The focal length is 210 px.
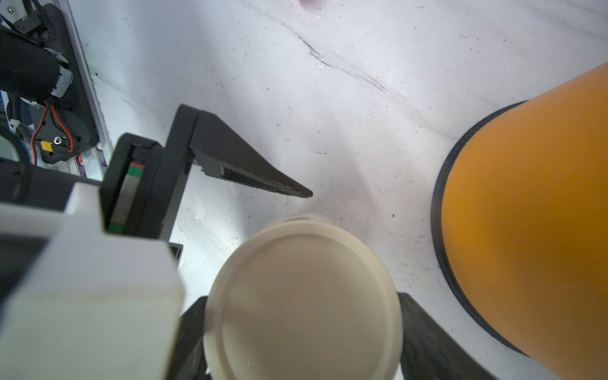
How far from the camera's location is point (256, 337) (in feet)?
0.280

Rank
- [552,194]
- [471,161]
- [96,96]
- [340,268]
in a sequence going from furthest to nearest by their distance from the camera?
[96,96] → [471,161] → [552,194] → [340,268]

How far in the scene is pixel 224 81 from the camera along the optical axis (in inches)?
10.05

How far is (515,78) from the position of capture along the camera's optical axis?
8.61 inches

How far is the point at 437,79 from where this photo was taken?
0.745 ft

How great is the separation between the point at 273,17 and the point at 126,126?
21.9 cm

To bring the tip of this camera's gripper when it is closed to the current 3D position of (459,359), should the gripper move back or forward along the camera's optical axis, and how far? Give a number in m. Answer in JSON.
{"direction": "back", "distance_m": 0.035}

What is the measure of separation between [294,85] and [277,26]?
73 millimetres

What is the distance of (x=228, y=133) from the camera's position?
0.364 ft

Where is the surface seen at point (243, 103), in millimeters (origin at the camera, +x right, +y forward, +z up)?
(-67, 250, 90)

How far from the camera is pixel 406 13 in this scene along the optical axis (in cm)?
23.7

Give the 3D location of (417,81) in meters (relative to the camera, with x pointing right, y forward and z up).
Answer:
(0.126, 0.229, 0.105)

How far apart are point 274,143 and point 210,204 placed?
0.320 ft

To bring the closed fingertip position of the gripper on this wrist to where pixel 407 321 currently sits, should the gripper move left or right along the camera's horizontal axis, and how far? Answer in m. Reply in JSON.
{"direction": "right", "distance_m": 0.041}

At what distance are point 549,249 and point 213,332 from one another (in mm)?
169

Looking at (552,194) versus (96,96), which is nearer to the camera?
(552,194)

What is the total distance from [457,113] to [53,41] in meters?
0.498

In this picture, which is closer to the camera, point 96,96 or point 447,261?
point 447,261

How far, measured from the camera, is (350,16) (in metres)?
0.244

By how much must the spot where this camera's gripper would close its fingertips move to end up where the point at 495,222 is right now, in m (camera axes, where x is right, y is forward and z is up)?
(0.136, 0.054, 0.027)

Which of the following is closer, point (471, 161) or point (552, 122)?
point (552, 122)

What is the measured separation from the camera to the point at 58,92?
265mm

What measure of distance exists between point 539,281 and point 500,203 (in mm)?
47

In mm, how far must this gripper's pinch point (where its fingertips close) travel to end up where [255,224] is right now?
149

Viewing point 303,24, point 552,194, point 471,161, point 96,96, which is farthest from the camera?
point 96,96

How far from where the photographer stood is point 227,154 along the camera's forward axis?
11.0cm

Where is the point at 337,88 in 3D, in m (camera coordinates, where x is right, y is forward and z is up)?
(0.042, 0.238, 0.101)
